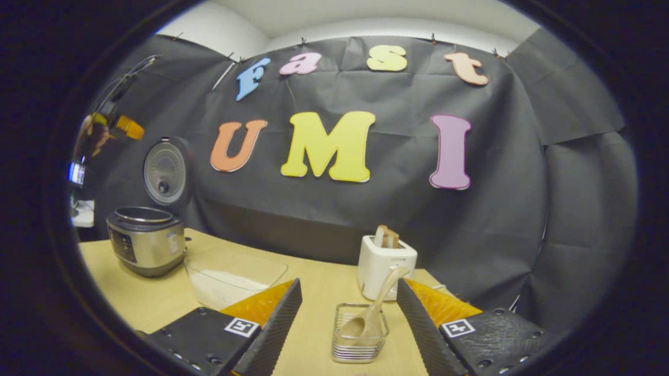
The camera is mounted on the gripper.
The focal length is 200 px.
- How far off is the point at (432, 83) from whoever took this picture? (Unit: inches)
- 26.0 in
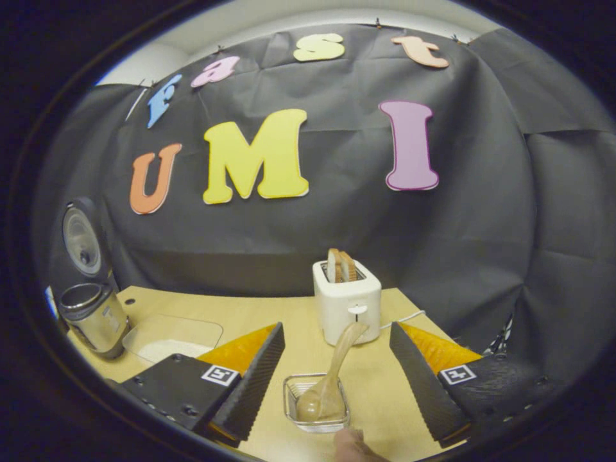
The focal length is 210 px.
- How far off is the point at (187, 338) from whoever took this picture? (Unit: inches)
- 15.4 in
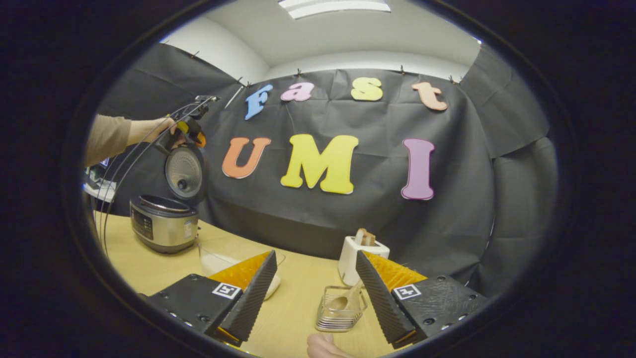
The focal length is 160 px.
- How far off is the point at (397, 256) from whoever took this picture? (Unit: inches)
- 24.2 in
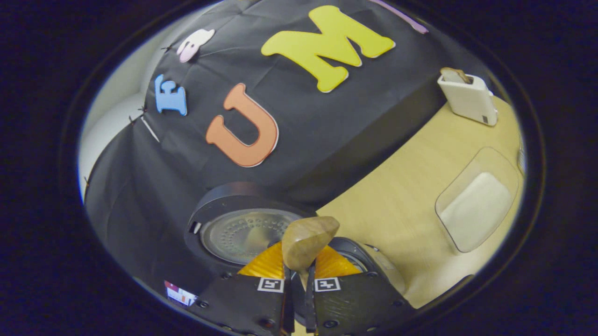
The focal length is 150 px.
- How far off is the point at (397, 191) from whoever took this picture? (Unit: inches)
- 16.0 in
